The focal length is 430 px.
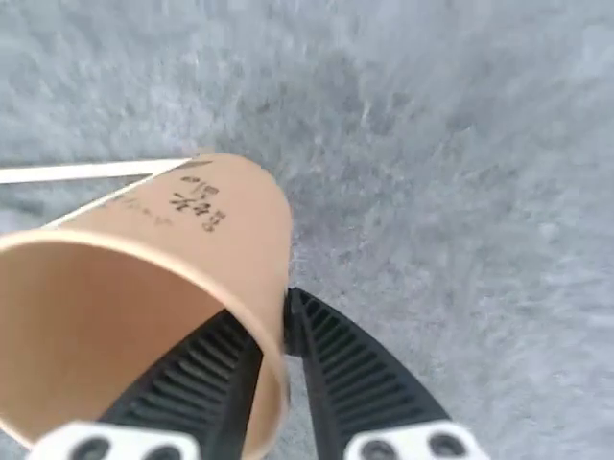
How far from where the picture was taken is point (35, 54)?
7.26 inches

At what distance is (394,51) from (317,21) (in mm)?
37

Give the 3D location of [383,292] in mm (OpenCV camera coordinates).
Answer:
(33, 31, 214)

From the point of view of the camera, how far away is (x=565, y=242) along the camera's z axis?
21.7 cm

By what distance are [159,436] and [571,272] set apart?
0.214m

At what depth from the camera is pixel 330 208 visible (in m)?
0.205

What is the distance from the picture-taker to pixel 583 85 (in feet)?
0.663

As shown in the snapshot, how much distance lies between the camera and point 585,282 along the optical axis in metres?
0.222

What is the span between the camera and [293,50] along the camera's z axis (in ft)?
0.627

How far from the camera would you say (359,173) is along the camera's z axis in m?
0.203

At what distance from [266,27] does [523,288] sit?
0.176m

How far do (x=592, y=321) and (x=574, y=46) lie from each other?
137 mm

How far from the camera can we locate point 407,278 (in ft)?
0.701

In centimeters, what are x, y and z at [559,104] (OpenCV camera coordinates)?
(11.4, -5.9, 20.3)

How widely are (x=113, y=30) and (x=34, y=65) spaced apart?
38 mm

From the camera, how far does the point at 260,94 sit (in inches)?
7.66

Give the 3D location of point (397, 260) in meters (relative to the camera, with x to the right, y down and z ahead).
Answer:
(0.040, 0.015, 0.212)
